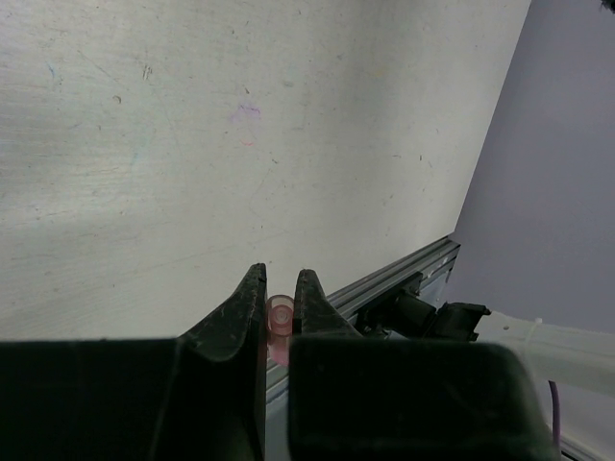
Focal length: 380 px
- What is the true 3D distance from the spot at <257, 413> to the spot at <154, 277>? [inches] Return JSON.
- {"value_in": 6.7}
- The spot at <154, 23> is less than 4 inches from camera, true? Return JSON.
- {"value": false}
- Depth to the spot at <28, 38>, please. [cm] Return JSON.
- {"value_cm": 14.3}
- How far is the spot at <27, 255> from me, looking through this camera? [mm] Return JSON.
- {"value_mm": 171}
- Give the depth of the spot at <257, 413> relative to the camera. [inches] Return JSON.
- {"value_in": 3.2}
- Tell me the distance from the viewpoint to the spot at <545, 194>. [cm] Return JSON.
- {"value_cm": 67.2}
